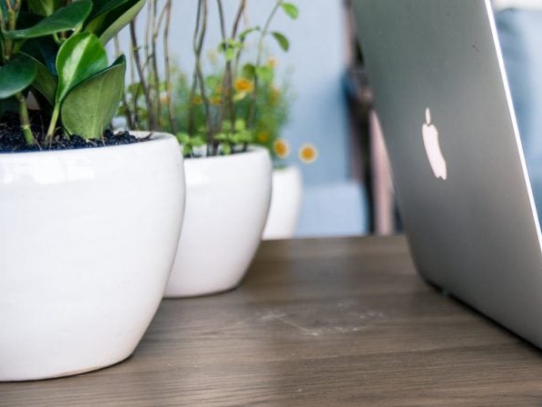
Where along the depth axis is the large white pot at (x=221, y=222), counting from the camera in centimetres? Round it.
roughly 106 centimetres
